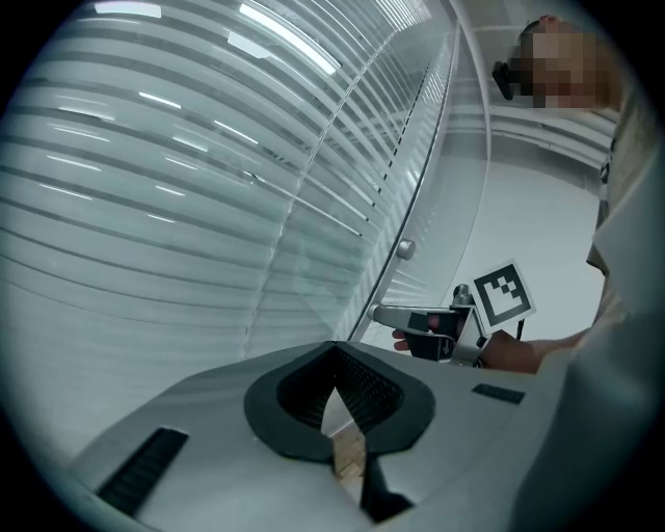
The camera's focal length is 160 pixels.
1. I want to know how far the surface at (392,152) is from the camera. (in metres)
0.203 m
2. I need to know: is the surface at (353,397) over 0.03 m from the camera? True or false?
true
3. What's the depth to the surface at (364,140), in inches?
6.6 in
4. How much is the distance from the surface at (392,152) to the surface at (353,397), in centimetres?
29.5 cm
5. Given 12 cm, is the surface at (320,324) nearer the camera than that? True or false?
false
